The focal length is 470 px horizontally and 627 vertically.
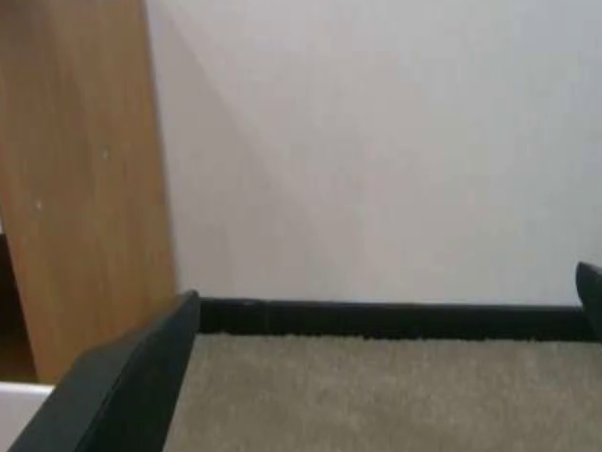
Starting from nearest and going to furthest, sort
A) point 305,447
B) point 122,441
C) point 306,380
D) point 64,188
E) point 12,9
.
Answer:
point 122,441 < point 12,9 < point 64,188 < point 305,447 < point 306,380

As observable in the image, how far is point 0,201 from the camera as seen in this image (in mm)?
434

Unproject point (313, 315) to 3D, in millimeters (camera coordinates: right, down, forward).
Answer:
(24, 116, 801)

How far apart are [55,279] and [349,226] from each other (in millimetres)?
421

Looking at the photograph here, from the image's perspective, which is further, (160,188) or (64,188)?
(160,188)

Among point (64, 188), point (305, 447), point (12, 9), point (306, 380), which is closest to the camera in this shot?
point (12, 9)

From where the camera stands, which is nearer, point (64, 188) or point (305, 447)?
point (64, 188)

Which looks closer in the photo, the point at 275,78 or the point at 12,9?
the point at 12,9

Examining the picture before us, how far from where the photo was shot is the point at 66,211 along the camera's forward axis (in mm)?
504

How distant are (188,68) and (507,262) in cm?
55.0

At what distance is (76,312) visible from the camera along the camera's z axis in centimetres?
51.7

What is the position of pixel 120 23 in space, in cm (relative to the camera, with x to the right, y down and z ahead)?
(-22.4, -19.0, 61.7)

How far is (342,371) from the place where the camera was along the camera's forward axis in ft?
2.425

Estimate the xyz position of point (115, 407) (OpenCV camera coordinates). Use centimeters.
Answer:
(-3.4, 2.5, 8.9)

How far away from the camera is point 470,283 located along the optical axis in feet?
2.485

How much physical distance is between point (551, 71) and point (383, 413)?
0.448 meters

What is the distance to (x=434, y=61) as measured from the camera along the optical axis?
666 millimetres

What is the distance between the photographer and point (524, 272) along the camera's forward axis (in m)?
0.739

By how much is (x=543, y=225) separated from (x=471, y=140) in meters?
0.164

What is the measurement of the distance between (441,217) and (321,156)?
0.206 m

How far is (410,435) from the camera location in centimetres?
63.5

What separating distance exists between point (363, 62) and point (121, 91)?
32.6 centimetres

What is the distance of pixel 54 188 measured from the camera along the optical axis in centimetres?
48.3
